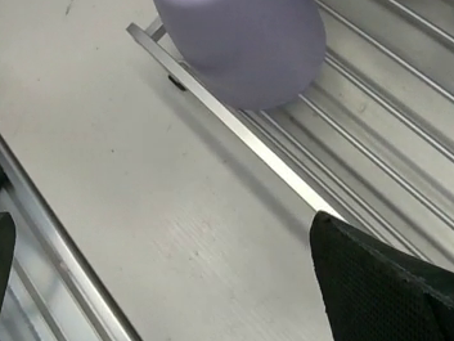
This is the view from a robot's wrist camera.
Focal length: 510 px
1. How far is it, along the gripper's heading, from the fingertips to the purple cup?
About 3.8 inches.
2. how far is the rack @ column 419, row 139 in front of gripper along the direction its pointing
I'd say 4.6 inches.
